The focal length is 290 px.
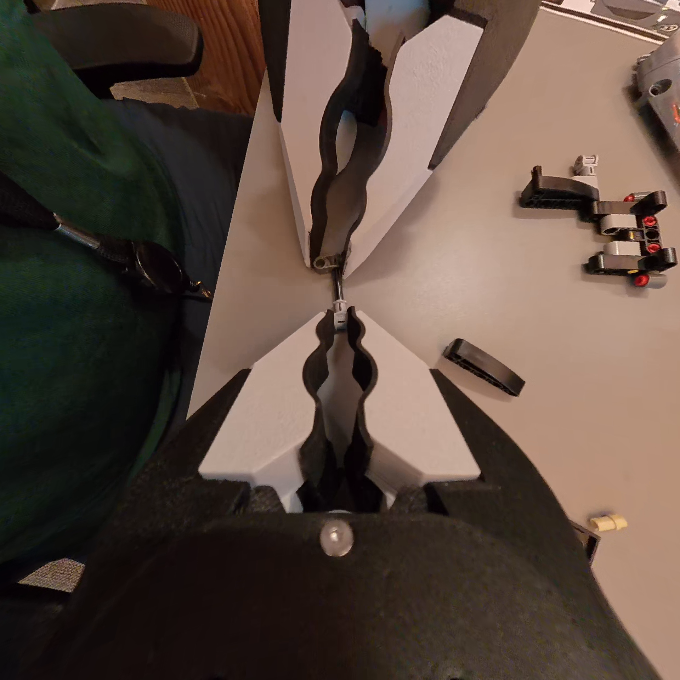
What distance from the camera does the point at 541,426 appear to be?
13.8 cm

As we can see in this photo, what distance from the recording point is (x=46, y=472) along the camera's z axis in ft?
0.42

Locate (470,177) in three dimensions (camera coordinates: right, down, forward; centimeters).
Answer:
(7.9, -9.8, 17.3)

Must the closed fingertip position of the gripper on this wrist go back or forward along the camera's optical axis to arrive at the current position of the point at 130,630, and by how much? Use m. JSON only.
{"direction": "back", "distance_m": 0.113}

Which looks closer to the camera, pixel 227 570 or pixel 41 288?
pixel 227 570

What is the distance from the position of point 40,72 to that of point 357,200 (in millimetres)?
153

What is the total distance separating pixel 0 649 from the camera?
17.1cm

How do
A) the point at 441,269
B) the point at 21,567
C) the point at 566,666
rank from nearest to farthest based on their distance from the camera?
the point at 566,666
the point at 441,269
the point at 21,567

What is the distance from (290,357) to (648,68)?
0.887ft

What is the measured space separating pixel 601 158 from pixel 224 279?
23.5cm

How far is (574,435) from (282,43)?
20.7 cm

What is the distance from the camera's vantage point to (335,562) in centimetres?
4.6

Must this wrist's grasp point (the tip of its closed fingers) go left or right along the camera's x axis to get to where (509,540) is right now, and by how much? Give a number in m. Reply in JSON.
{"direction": "right", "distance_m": 0.031}

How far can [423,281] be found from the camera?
6.26 inches

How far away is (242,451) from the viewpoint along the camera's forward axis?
0.222ft

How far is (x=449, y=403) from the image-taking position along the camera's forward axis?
0.08 metres

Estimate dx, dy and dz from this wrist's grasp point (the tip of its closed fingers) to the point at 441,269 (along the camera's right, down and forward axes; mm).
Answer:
(57, -25, 8)

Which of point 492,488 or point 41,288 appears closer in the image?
point 492,488

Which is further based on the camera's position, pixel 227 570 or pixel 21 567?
pixel 21 567

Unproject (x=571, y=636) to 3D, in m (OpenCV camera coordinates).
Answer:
(0.032, 0.041, 0.040)

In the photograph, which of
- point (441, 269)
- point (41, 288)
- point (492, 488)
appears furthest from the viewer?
point (441, 269)

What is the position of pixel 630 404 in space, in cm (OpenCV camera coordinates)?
(14.1, 3.1, 13.8)

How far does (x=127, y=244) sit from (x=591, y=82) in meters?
0.29

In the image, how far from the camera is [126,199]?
15.3cm

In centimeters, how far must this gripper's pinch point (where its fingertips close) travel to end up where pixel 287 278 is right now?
3.9

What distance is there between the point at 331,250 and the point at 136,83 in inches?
57.42

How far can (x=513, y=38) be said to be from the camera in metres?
0.09
